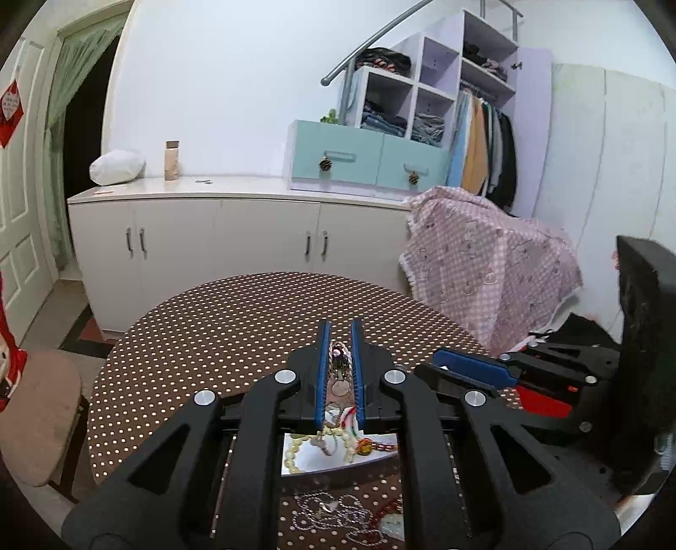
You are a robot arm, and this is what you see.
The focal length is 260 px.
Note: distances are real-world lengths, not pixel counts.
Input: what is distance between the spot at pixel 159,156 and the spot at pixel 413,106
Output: 130.1 cm
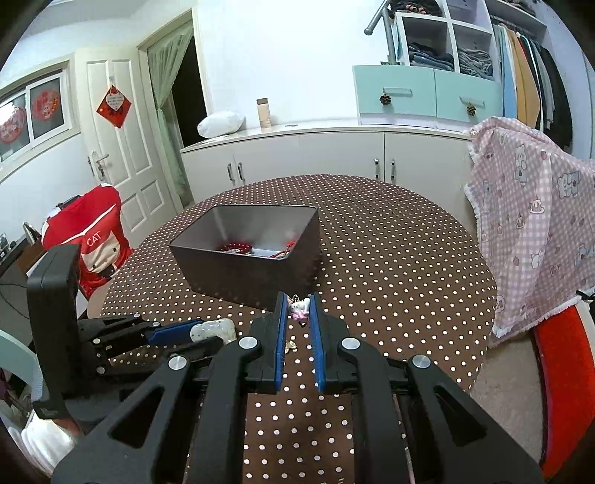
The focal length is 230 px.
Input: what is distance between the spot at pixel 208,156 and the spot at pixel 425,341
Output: 128.7 cm
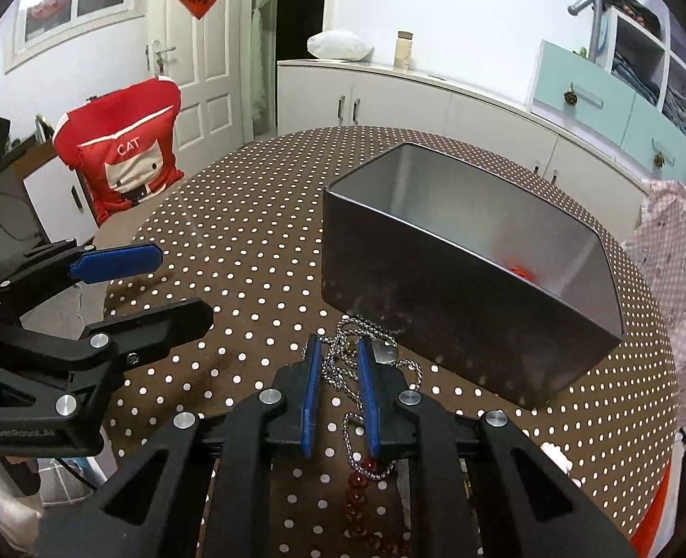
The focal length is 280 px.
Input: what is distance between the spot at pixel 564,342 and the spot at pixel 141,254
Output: 21.1 cm
